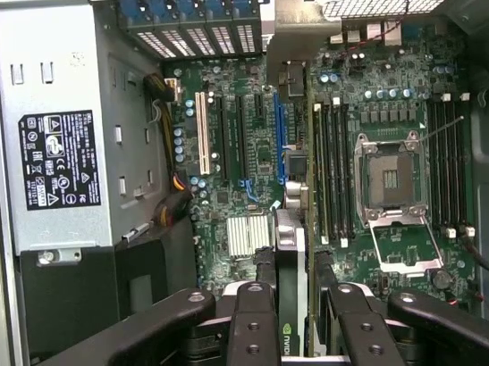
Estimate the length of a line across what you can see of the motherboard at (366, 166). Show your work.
True size ≈ 30.6 cm
Endpoints: (186, 173), (469, 163)
Size in the image = sqrt((469 - 186)^2 + (173 - 163)^2) = 283 px
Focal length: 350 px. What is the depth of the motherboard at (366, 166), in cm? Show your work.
Distance from the camera = focal length * true size / size in the image = 350 * 30.6 / 283 = 37.8 cm
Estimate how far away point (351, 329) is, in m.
0.09
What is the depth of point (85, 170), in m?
0.23
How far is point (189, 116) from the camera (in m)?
0.37
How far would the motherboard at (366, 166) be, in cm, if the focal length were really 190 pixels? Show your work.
Distance from the camera = focal length * true size / size in the image = 190 * 30.6 / 283 = 20.5 cm
